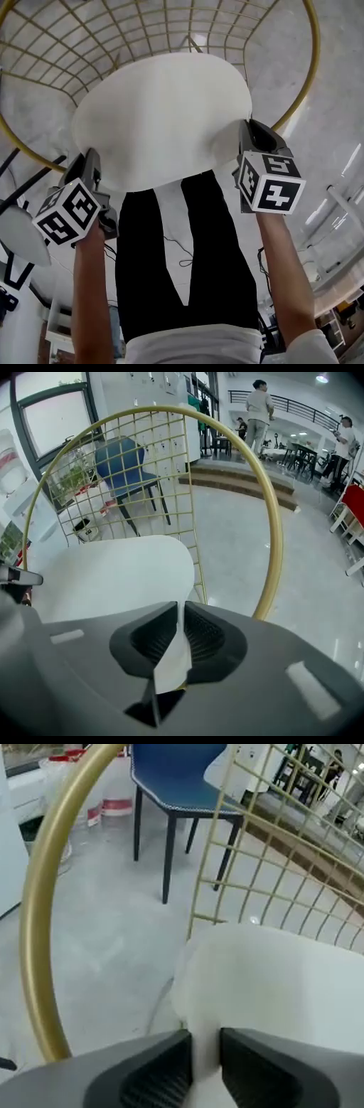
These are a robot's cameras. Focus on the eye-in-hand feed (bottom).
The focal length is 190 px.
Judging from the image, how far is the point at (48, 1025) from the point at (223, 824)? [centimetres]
180.4 cm

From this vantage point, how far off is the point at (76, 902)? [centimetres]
75.8 cm

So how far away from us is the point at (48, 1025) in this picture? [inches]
2.5 in

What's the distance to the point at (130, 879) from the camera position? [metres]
0.900 m

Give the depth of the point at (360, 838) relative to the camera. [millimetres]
2439 mm

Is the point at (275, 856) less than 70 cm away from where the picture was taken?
no

